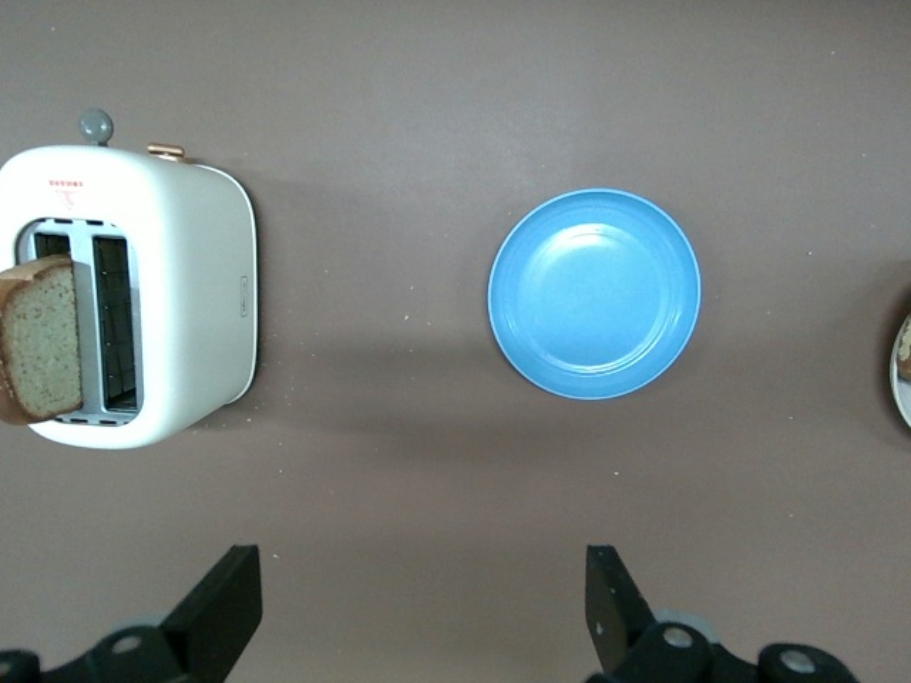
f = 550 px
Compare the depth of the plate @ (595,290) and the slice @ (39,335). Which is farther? the plate
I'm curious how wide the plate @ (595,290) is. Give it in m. 0.20 metres
